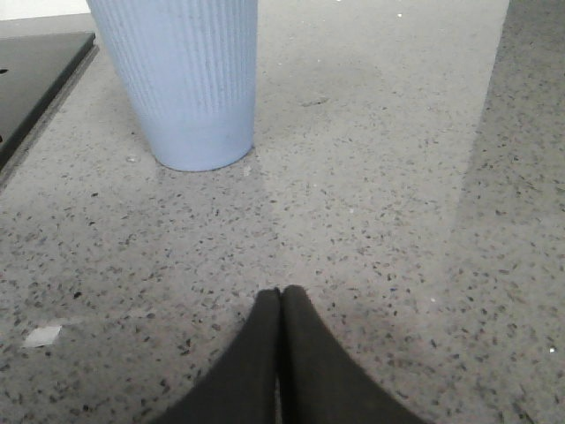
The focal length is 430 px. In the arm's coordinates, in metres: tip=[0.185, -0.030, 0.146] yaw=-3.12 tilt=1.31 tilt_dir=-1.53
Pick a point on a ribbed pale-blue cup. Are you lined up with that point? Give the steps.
Ribbed pale-blue cup: pixel (180, 79)
Going straight down, the gripper lands at: (297, 378)
Error right in the image ≈ -0.041 m
Error up in the image ≈ 0.109 m
Image right, in the arm's axes = (cos(yaw), sin(yaw)) = (cos(-3.12), sin(-3.12)) = (-1.000, -0.022)
Image up, in the arm's axes = (-sin(yaw), cos(yaw)) = (0.022, -1.000)
Move = error right * image right + error up * image up = -0.041 * (-1.000, -0.022) + 0.109 * (0.022, -1.000) = (0.043, -0.108) m
Goal = tip + move = (0.185, -0.030) + (0.043, -0.108) = (0.228, -0.138) m
Length of the move = sqrt(0.043^2 + (-0.108)^2) = 0.116 m
Lined up (within 0.02 m)? 0.116 >= 0.02, so no
